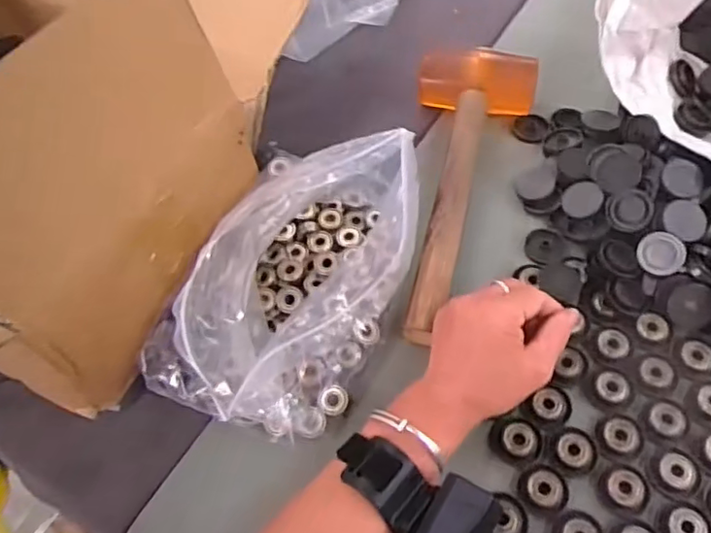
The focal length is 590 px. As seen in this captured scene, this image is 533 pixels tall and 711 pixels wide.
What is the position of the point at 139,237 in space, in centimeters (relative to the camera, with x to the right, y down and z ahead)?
(-14.9, -2.0, 40.4)

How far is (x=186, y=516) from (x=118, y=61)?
0.307 meters

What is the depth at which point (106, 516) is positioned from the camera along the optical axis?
16.04 inches

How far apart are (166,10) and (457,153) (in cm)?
25.5

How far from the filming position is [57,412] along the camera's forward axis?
0.443m

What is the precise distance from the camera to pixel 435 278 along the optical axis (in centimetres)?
45.0

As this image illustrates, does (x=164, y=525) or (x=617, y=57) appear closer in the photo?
(x=164, y=525)

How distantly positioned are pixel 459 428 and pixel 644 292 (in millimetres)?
190

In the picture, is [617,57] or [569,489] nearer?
[569,489]

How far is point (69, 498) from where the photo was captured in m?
0.417

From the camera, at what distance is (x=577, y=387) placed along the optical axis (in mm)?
426

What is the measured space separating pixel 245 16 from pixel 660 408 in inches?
20.94

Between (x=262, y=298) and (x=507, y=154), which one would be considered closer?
(x=262, y=298)

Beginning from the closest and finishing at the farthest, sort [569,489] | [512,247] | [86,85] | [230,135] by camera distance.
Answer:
[86,85] → [569,489] → [230,135] → [512,247]

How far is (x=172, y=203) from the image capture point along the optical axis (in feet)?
1.367

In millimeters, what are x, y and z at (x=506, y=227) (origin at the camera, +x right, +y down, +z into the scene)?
(130, -34, 506)

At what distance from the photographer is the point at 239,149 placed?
472 millimetres

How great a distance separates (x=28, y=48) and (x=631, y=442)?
0.440m

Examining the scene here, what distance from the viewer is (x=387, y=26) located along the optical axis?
0.627 meters

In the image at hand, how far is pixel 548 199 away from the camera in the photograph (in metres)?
0.502

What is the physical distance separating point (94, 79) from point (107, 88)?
1.0cm

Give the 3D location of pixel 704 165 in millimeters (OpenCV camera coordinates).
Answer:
(281, -81, 472)

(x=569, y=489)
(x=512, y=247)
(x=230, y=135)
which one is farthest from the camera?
(x=512, y=247)
